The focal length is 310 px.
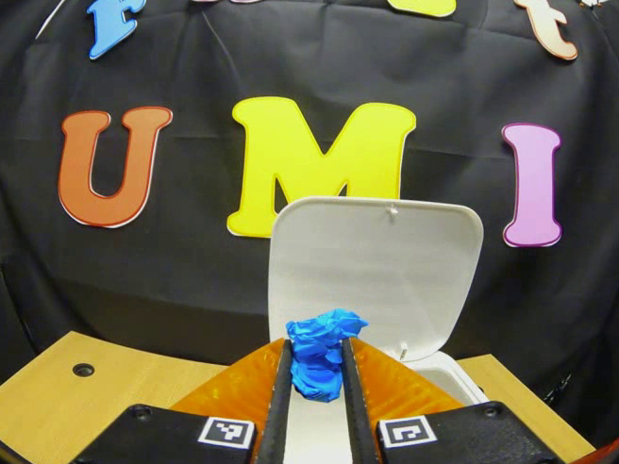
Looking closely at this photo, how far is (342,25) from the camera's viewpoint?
0.526 meters

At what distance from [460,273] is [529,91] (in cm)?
66.2

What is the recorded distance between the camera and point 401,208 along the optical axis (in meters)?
0.223

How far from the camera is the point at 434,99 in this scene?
1.759 ft

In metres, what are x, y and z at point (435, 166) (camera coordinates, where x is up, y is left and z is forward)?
(0.146, -0.249, 0.547)

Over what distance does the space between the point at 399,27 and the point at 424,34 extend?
0.062 metres

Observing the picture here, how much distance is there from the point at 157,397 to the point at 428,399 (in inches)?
22.77

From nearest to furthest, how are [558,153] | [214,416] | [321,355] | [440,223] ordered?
1. [214,416]
2. [321,355]
3. [440,223]
4. [558,153]

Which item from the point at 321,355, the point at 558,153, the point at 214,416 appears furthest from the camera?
the point at 558,153

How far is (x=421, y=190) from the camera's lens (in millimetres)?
554

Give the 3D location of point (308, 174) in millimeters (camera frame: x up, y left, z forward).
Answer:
(121, 3, 555)

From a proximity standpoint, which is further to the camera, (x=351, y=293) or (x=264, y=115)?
(x=264, y=115)

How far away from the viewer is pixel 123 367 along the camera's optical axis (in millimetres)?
506

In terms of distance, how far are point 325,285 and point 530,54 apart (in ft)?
2.903

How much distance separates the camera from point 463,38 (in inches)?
20.56

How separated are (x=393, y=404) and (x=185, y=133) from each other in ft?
2.006

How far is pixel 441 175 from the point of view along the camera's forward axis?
1.799ft

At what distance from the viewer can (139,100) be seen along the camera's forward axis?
1.753 feet

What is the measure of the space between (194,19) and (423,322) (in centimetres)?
82.3

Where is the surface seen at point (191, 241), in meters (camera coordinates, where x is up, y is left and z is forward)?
(-0.025, 0.234, 0.565)

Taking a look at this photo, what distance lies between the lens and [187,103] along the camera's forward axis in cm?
53.9

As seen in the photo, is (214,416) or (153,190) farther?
(153,190)
